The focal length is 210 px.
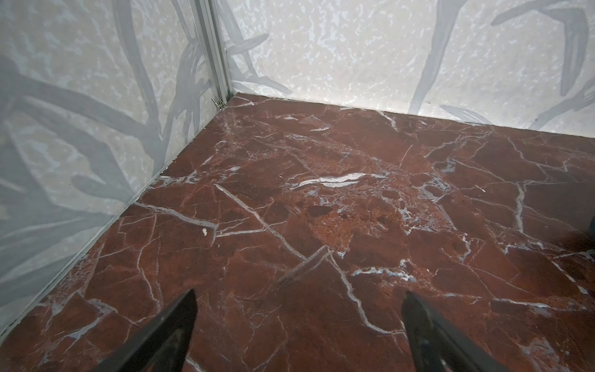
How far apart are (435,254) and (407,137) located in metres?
0.186

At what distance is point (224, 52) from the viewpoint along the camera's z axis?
406mm

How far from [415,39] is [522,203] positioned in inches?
10.46

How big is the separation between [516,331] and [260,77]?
479 mm

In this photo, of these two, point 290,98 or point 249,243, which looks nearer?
point 249,243

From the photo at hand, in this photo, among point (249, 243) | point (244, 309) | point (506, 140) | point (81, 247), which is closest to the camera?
point (244, 309)

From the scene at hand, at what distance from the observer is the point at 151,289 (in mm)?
176

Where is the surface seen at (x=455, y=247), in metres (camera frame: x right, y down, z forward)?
(0.155, 0.057, 0.203)

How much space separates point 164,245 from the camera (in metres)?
0.202

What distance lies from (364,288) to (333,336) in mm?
45

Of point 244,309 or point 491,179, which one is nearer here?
point 244,309

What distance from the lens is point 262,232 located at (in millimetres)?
212

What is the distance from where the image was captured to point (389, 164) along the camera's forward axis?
281mm

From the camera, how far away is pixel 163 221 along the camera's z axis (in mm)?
220

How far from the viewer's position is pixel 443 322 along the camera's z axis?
0.240ft

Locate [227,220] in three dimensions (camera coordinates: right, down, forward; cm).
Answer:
(-7.2, 3.5, 22.1)

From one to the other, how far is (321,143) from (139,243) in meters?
0.245

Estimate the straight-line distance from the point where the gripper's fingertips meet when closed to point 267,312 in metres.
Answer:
0.086

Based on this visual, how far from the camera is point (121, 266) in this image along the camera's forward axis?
0.619ft

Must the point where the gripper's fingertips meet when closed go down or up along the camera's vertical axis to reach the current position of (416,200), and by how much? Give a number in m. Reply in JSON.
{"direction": "up", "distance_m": 0.033}

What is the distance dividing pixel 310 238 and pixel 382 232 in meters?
0.075

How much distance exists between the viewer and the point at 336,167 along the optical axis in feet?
0.906

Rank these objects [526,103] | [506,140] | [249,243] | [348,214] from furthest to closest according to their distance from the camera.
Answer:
1. [526,103]
2. [506,140]
3. [348,214]
4. [249,243]

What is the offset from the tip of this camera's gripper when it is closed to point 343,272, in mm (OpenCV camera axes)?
(43, 22, 92)

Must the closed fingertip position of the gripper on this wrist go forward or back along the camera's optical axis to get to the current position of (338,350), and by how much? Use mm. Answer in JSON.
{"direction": "forward", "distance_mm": 55}

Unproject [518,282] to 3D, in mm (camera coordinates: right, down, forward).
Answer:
(195, 80, 182)
